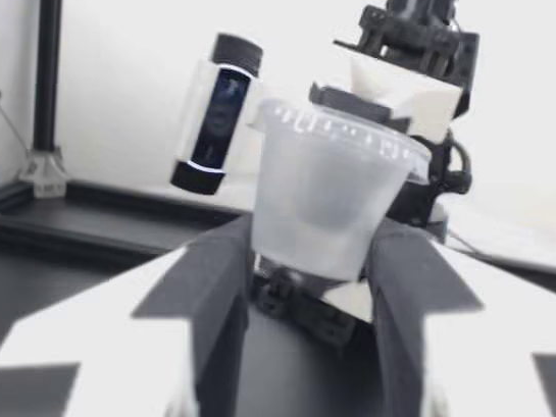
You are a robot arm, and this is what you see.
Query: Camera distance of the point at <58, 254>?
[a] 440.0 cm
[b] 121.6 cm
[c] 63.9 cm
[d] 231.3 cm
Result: [c] 63.9 cm
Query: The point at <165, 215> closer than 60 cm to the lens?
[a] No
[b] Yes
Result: [a] No
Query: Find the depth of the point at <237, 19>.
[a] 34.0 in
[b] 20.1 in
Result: [a] 34.0 in
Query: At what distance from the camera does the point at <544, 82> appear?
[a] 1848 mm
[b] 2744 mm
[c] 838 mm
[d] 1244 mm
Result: [c] 838 mm
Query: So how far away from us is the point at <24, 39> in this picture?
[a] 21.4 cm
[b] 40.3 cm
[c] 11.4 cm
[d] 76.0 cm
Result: [d] 76.0 cm
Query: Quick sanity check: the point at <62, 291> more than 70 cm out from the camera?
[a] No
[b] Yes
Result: [a] No
